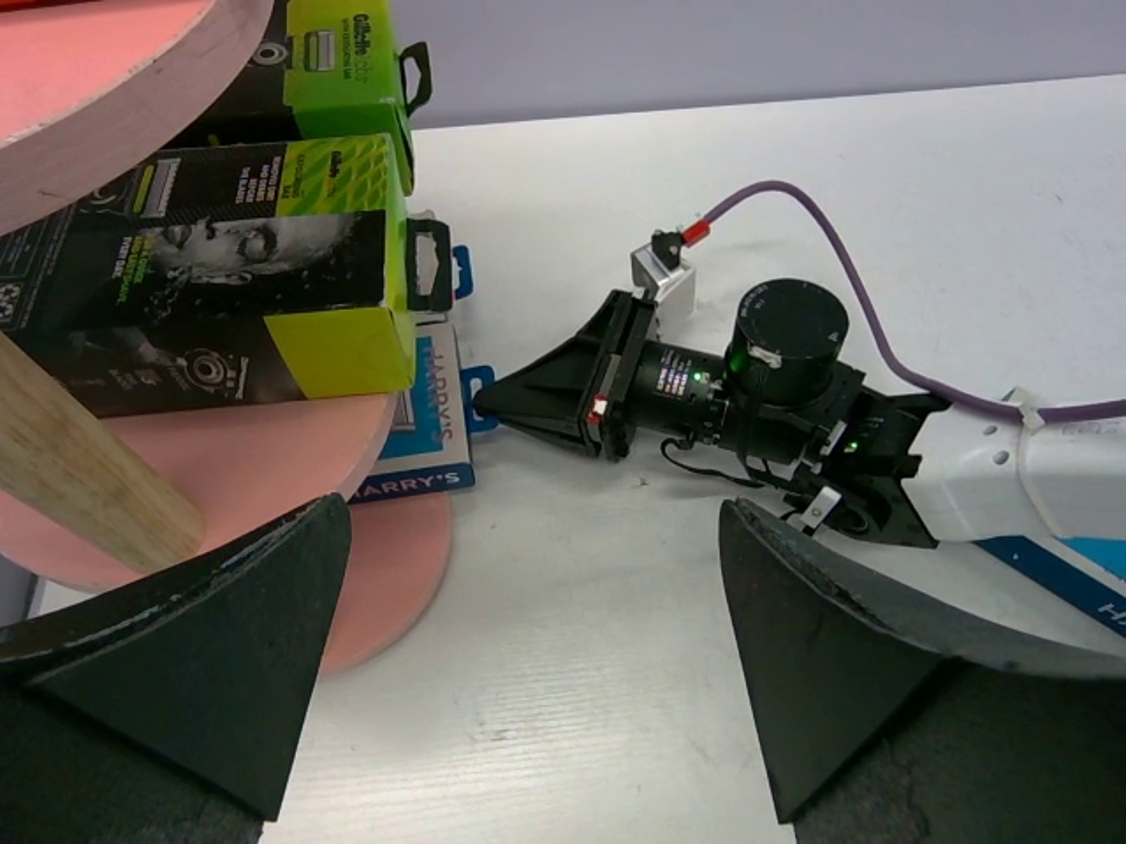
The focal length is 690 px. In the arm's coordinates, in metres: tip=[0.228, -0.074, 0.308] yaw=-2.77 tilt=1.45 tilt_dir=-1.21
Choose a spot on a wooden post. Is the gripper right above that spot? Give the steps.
Wooden post: pixel (64, 465)
Going straight down, the gripper lands at: (549, 730)
Gap right in the image ~ -0.130 m
Gap up in the image ~ 0.024 m
Image right, in the arm's axes = (cos(yaw), sin(yaw)) = (cos(-2.77), sin(-2.77)) = (-0.932, -0.363)
Image up, in the arm's axes = (-sin(yaw), cos(yaw)) = (0.363, -0.932)
Move = gap right * image right + gap up * image up = -0.130 * (-0.932, -0.363) + 0.024 * (0.363, -0.932) = (0.130, 0.025) m
Goal = tip + move = (0.228, -0.074) + (0.130, 0.025) = (0.358, -0.049) m
Length of the move = sqrt(0.130**2 + 0.025**2) = 0.132 m
Lined up (within 0.02 m)? 0.132 >= 0.02, so no
